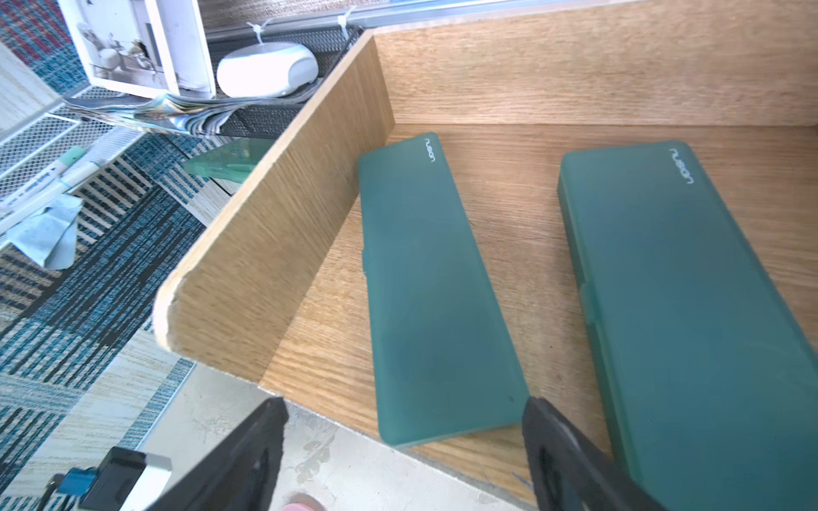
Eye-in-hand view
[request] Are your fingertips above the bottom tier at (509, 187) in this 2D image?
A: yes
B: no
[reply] B
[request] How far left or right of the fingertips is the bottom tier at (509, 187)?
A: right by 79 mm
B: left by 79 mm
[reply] A
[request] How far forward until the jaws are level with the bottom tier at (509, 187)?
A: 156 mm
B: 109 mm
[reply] A
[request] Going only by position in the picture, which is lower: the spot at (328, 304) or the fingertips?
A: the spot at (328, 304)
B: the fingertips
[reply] B
